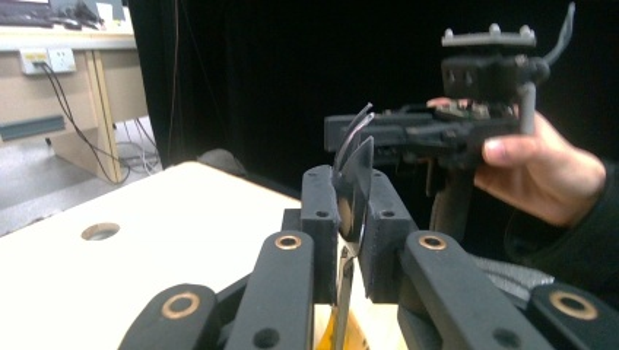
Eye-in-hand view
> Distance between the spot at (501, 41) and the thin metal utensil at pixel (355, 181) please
194 millimeters
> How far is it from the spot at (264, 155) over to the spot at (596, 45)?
1154 millimeters
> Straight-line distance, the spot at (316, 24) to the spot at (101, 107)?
1015 millimeters
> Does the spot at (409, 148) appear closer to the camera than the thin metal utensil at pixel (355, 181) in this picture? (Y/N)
N
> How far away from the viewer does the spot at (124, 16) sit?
1699 millimeters
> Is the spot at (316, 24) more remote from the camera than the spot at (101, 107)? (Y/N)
N
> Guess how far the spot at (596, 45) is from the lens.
740 millimeters
